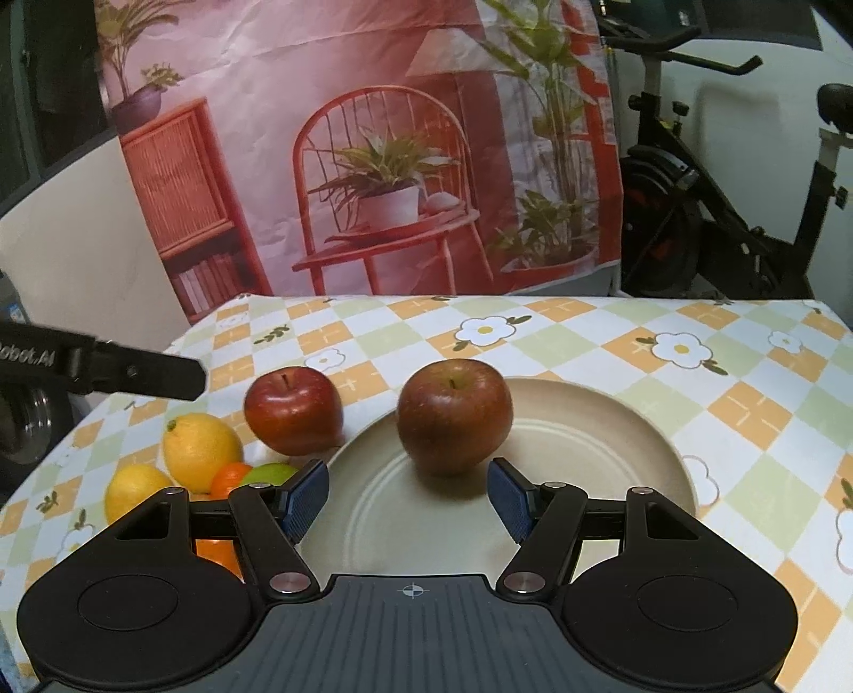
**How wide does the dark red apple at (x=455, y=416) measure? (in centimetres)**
~6.3 cm

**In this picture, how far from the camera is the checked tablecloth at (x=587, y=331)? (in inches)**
~12.9 in

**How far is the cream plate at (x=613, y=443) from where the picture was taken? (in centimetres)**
~20.3 cm

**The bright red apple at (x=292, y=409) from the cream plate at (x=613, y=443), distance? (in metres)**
~0.193 m

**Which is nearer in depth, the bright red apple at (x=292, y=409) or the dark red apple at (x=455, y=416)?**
the dark red apple

